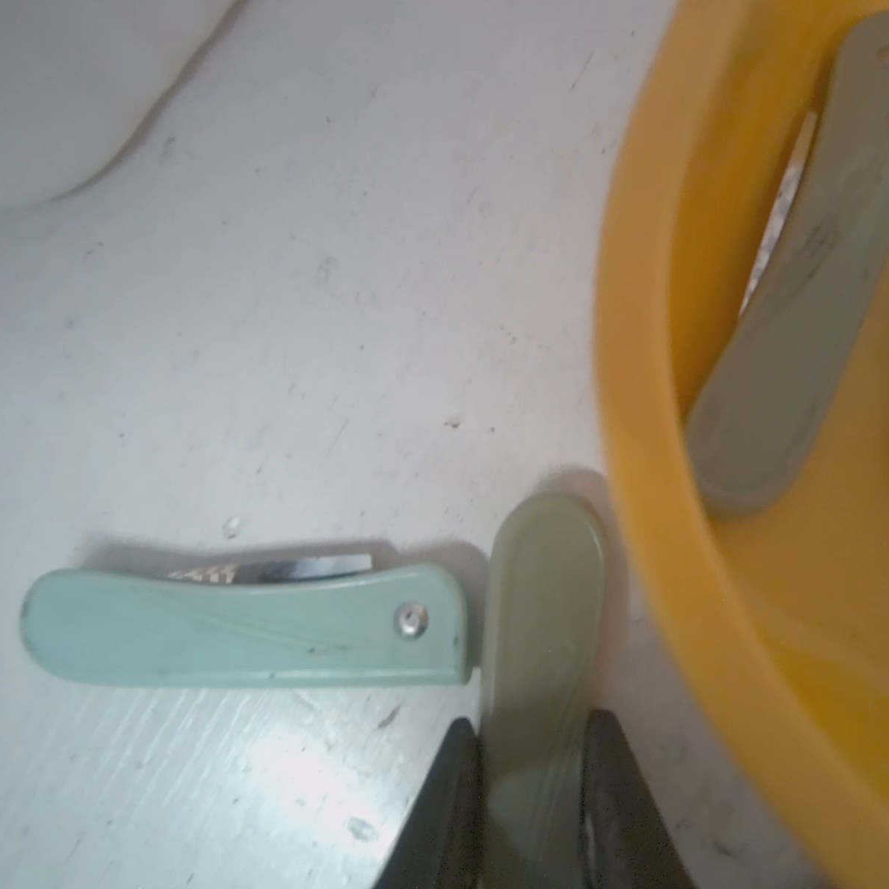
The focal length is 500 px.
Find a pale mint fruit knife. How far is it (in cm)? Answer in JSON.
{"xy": [187, 631], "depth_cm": 10.1}
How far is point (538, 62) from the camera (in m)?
0.117
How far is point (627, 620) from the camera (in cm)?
9.7
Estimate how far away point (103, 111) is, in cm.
12.6
